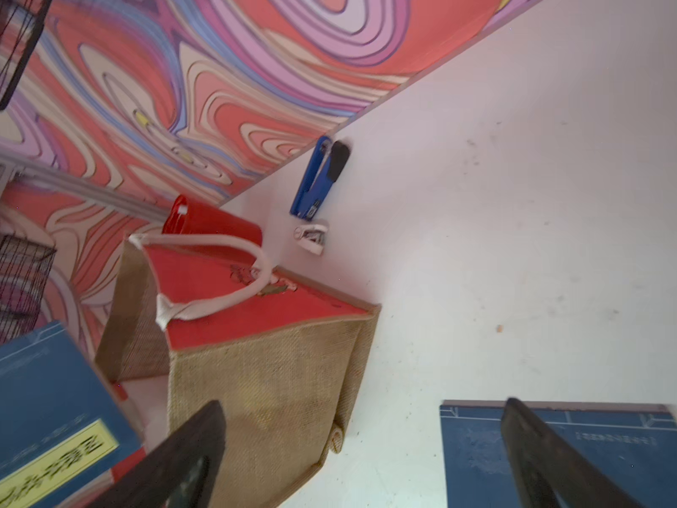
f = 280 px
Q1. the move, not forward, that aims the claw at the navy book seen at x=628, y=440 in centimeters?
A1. right by 21.4 and down by 14.2

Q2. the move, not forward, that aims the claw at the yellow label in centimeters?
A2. left by 26.1 and down by 16.1

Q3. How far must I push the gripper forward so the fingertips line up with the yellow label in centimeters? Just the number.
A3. 5.8

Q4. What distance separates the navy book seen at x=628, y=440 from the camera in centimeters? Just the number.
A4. 23.1

